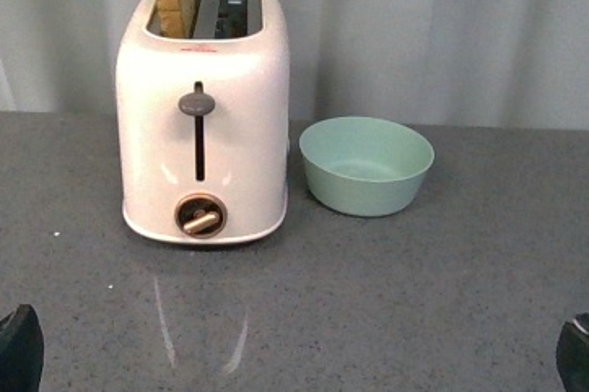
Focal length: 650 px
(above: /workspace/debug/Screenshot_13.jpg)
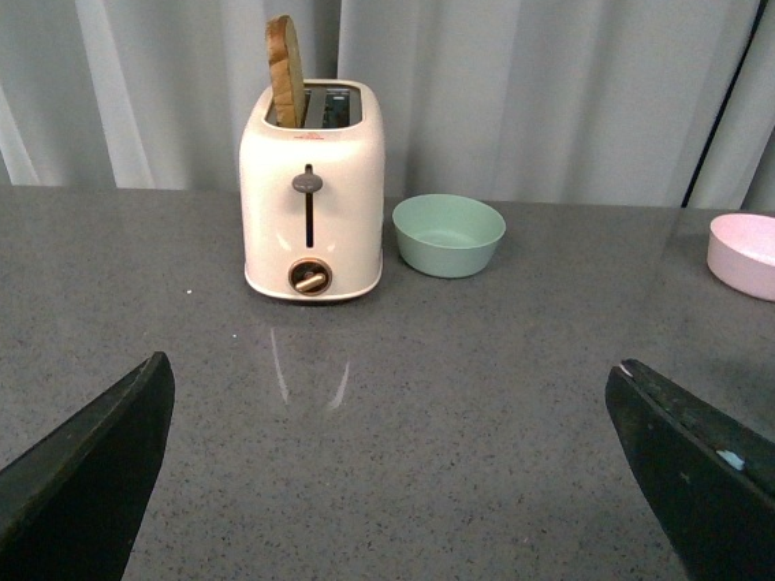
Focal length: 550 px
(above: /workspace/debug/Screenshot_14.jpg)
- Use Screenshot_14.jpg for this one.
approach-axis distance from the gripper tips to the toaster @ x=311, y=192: 12.8 inches.
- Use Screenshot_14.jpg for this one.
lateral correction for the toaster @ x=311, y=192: Left.
